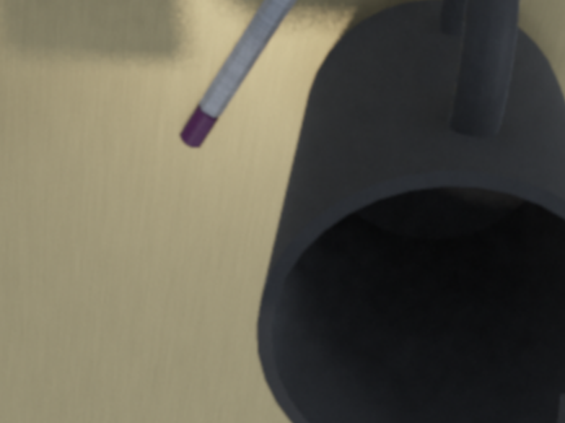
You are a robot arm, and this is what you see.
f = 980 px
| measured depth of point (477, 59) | 175 mm. |
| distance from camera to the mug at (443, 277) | 274 mm. |
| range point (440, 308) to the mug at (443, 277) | 16 mm. |
